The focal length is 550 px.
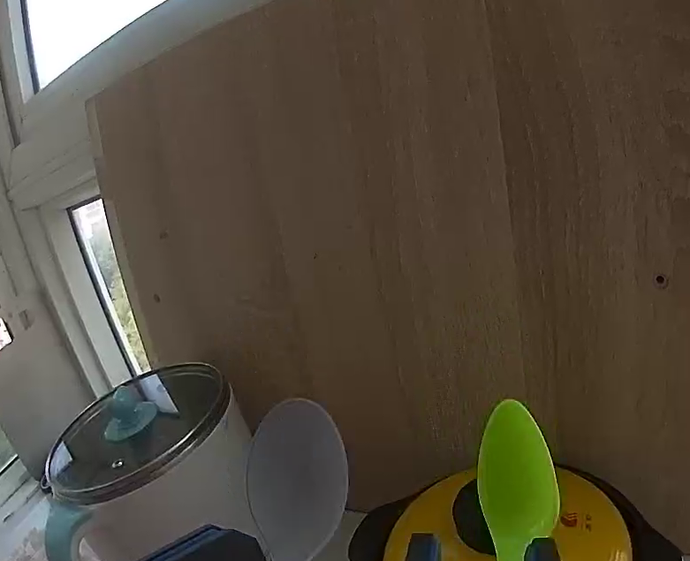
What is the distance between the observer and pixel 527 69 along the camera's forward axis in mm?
271

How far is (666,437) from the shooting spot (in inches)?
11.20

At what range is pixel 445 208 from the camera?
1.053ft

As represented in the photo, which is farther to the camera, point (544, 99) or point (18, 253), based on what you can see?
point (18, 253)

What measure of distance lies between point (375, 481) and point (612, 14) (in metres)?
0.38

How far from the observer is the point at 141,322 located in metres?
0.52

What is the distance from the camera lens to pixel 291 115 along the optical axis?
0.36 metres

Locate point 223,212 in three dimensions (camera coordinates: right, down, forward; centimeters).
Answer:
(-9.5, -5.5, 41.5)

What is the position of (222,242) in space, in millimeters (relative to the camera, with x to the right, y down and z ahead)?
(-98, -33, 425)

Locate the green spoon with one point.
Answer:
(513, 500)

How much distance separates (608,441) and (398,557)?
155 mm

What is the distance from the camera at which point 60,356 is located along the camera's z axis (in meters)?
0.71

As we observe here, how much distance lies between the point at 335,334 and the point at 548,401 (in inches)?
6.24

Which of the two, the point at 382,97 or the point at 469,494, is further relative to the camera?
the point at 382,97

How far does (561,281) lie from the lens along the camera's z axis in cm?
29.6

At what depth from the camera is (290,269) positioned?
15.67 inches

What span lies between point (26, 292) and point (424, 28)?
2.101 feet
